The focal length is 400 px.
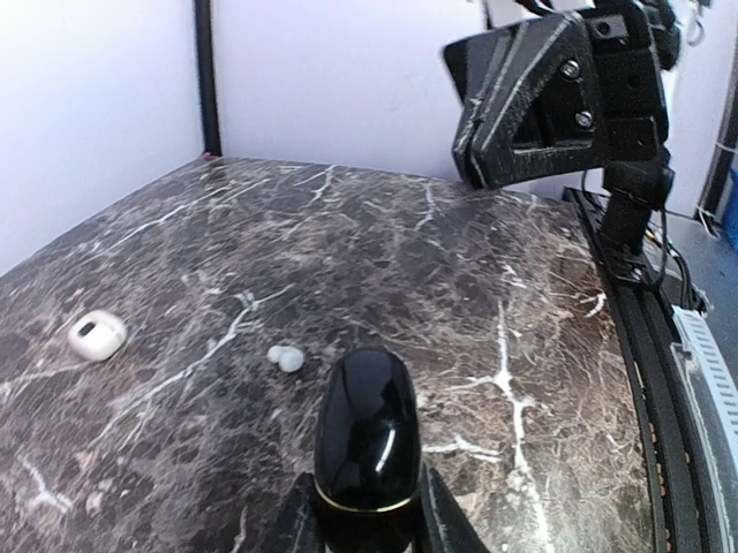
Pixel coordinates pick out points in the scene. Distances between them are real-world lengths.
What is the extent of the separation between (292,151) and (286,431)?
65.5cm

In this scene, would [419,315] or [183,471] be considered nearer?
[183,471]

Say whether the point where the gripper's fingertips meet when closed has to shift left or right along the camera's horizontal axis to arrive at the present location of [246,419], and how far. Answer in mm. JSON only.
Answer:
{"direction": "left", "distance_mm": 77}

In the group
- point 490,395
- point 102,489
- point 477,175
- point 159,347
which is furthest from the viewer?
point 159,347

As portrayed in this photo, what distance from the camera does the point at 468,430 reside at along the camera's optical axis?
0.782 feet

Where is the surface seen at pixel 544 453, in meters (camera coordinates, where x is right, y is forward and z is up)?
(0.119, 0.219, -0.113)

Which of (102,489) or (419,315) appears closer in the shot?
(102,489)

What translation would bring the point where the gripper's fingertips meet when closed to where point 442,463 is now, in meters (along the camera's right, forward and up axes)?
(0.048, 0.126, -0.058)

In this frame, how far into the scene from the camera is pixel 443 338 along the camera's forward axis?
1.027 feet

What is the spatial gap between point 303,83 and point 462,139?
0.678m

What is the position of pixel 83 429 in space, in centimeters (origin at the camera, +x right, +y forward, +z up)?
(-19.6, 22.0, -10.7)

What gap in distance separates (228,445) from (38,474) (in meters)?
0.143

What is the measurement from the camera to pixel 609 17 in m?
0.114

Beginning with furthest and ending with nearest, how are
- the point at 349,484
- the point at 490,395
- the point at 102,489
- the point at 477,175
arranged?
the point at 490,395 → the point at 102,489 → the point at 477,175 → the point at 349,484

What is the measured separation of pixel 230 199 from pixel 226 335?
0.294 m

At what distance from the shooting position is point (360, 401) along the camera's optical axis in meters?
0.080

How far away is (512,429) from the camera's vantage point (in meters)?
0.237

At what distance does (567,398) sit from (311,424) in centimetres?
18.5

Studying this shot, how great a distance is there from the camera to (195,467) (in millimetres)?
210

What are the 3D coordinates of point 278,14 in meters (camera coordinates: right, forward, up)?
(-0.154, 0.627, 0.502)

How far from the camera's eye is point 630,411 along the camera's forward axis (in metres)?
0.238

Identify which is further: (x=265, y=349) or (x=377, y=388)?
(x=265, y=349)

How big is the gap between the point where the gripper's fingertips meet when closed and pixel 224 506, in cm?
14.7

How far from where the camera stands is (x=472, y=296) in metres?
0.360

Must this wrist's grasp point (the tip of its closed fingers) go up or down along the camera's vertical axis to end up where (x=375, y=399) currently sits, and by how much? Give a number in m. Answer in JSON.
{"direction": "up", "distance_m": 0.029}

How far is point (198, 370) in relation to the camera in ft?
0.907

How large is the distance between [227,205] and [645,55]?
515mm
